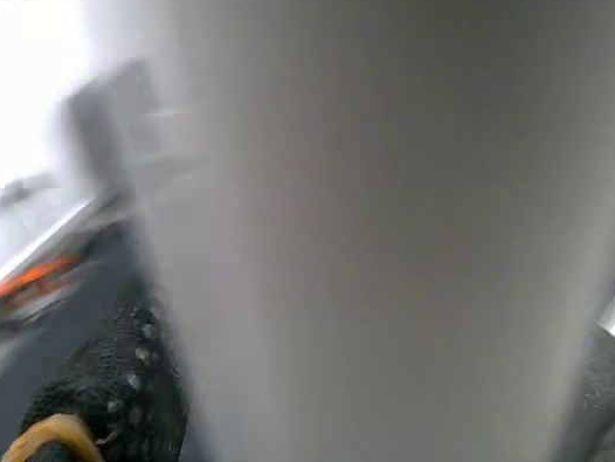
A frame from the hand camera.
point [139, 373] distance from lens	2.4 in
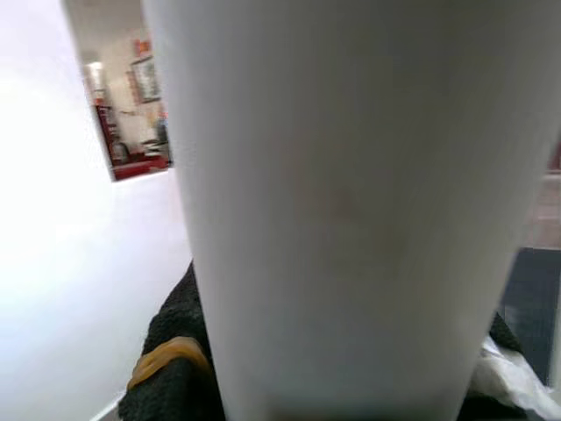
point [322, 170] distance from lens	1.9 in
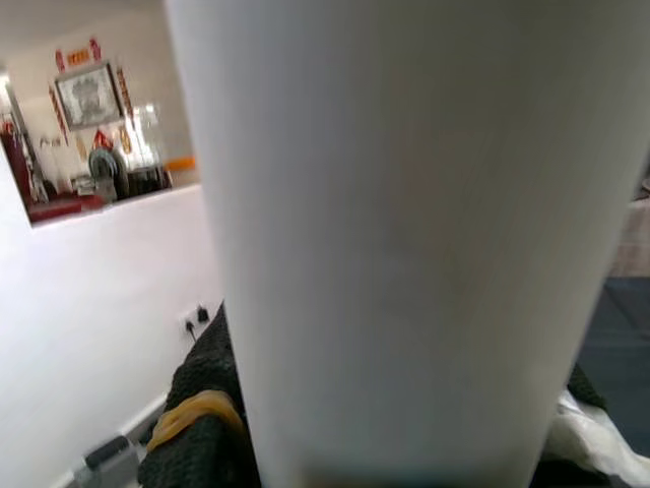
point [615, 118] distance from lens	1.7 in
